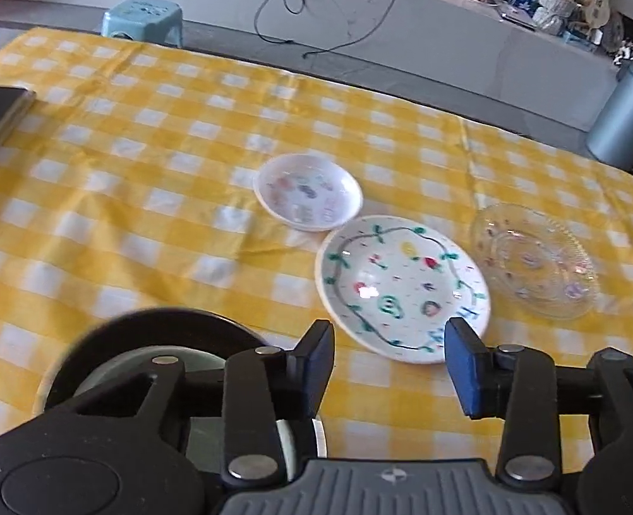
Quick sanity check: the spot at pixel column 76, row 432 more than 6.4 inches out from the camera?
No.

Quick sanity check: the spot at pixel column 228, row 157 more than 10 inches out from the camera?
Yes.

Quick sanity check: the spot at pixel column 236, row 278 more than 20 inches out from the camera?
No.

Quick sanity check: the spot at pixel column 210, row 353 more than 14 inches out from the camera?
No.

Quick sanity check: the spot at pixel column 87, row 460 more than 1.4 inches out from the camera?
Yes.

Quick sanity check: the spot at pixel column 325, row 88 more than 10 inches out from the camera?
Yes.

